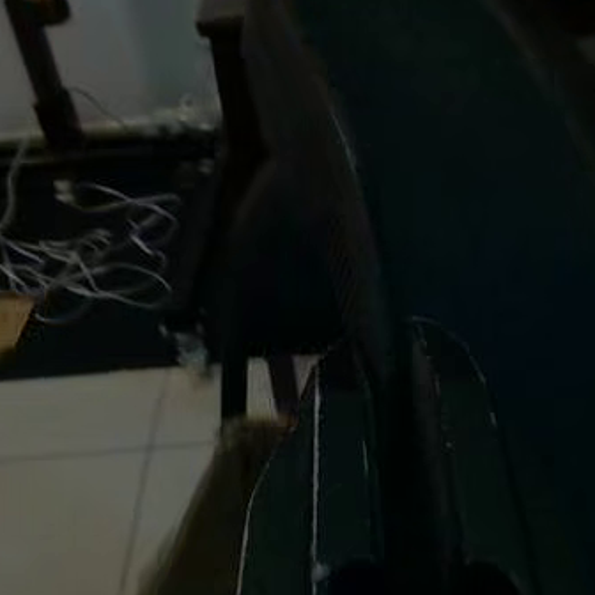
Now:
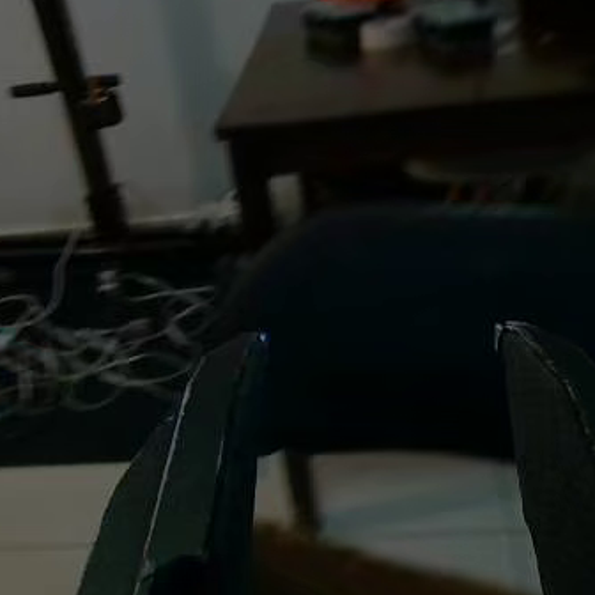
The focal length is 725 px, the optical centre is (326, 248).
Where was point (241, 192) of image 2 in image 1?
[217, 92]
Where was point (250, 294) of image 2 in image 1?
[271, 197]
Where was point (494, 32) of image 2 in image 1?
out of view
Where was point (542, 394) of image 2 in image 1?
on the gripper
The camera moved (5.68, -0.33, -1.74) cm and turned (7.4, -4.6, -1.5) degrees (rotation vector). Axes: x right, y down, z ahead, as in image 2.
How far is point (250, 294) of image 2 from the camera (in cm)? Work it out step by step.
Same point in image 1: (271, 197)
Lens distortion: small
Corrected for the turn = (271, 197) rotated by (-7.4, 4.6, 1.5) degrees = (330, 290)
Shift in x = 330 - 250 = 80 px
Pixels from centre = 330 - 326 = 4 px
Depth = (focal length * move right - pixels from centre * move ahead) / shift = (725 * 5.68 - 4 * (-1.74)) / 80 = (4118 - (-6.96)) / 80 = 4124.96 / 80 = 51.6 cm
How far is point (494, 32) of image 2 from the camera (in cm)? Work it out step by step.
Same point in image 1: out of view, so can't triangulate
Depth by eye: about 107.8 cm
